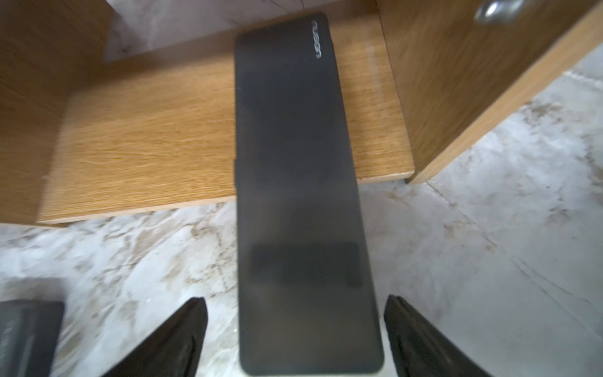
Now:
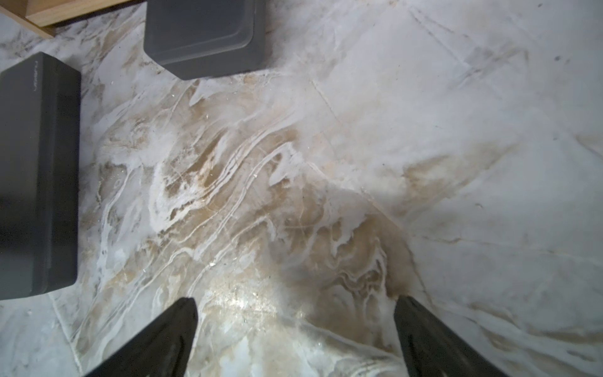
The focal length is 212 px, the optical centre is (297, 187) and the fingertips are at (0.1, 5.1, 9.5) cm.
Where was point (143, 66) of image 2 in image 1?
[190, 283]
